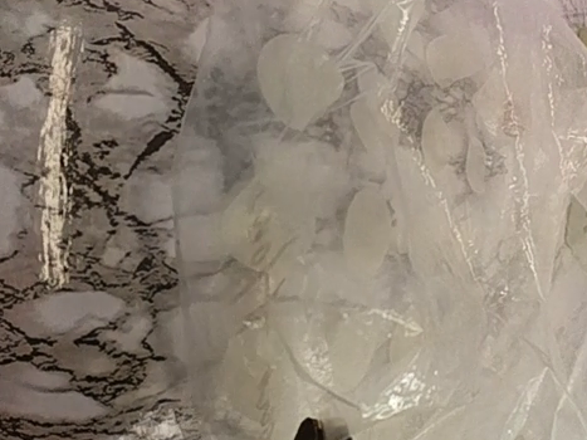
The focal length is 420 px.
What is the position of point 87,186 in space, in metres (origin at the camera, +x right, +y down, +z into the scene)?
(-0.044, -0.007, 0.084)

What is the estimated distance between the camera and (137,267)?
0.093 m

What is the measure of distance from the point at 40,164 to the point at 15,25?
0.030 m

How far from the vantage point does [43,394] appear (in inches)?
3.09

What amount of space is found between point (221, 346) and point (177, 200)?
42 mm

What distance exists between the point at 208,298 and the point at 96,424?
0.043m

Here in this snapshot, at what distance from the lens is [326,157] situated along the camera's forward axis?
138 mm

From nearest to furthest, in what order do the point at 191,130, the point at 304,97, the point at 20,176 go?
the point at 20,176 < the point at 191,130 < the point at 304,97

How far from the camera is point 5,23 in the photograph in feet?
0.219

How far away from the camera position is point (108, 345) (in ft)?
0.293

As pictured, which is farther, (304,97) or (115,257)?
(304,97)

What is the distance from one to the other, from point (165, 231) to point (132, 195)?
12 mm

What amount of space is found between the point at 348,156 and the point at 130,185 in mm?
81

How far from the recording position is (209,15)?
0.098m

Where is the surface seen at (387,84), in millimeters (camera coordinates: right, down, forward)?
(37, -54, 160)

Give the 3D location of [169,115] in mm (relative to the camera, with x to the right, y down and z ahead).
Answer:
(-29, -24, 95)

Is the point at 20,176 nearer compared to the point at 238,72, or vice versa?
the point at 20,176

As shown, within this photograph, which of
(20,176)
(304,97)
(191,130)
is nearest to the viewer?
(20,176)

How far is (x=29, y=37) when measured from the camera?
0.071 metres

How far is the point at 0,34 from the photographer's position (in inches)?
2.62

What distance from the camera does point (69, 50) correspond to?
0.253 ft

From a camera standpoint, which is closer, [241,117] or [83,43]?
[83,43]

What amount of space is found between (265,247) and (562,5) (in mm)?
429
